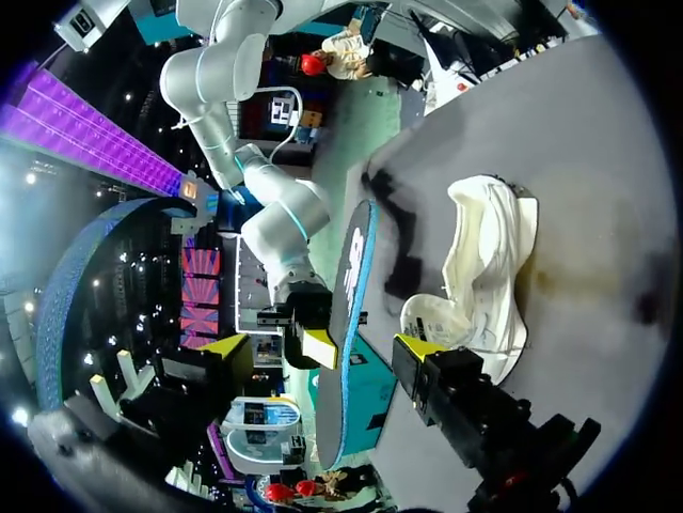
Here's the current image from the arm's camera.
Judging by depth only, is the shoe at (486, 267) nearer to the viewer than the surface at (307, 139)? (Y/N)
Y

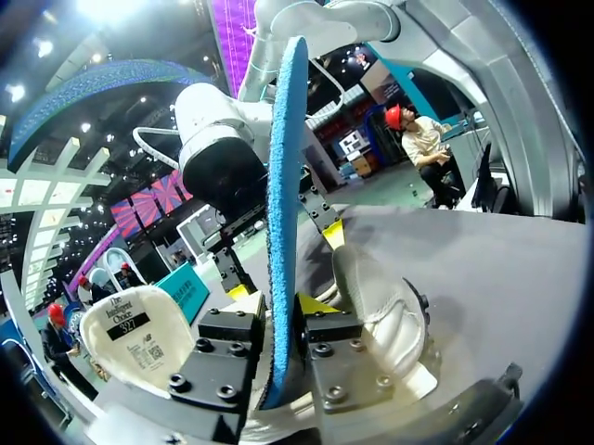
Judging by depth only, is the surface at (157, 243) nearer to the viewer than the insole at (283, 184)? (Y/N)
N

